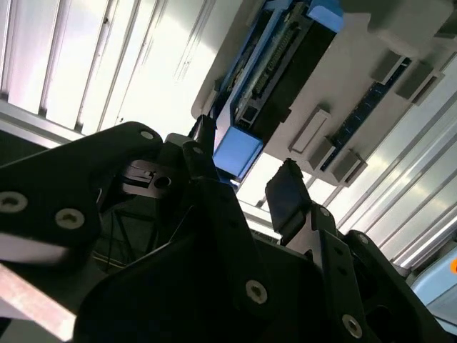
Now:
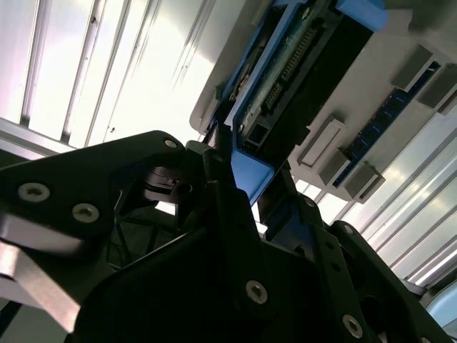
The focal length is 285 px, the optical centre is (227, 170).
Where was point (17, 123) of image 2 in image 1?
[36, 113]
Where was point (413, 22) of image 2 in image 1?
[370, 23]
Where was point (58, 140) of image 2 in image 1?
[73, 129]
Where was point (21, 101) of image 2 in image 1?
[39, 94]
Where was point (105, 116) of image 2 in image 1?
[114, 107]
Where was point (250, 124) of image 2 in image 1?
[243, 106]
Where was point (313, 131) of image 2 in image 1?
[301, 120]
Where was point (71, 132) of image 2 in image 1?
[84, 122]
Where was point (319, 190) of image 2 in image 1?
[309, 176]
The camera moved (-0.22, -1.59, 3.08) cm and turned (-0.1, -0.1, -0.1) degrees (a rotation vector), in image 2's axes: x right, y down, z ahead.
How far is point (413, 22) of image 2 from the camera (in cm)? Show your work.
Same point in image 1: (370, 23)
Lens distortion: small
Without the rotation = (370, 23) rotated by (0.1, 0.1, 0.1) degrees = (371, 22)
Shift in x = 371 − 413 = -42 px
Pixels from centre = 371 − 227 = 144 px
Depth = (focal length × move right − pixels from centre × move ahead) / shift = (285 × (-0.22) − 144 × 3.08) / (-42) = (-62.7 − 443.52) / (-42) = -506.22 / (-42) = 12.1 cm
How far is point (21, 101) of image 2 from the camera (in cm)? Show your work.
Same point in image 1: (39, 94)
Lens distortion: small
Without the rotation = (39, 94) rotated by (0.1, 0.1, 0.1) degrees = (40, 93)
Shift in x = 40 − 21 = 19 px
Pixels from centre = 40 − 227 = -187 px
Depth = (focal length × move right − pixels from centre × move ahead) / shift = (285 × (-0.22) − (-187) × 3.08) / 19 = (-62.7 − (-575.96)) / 19 = 513.26 / 19 = 27.0 cm
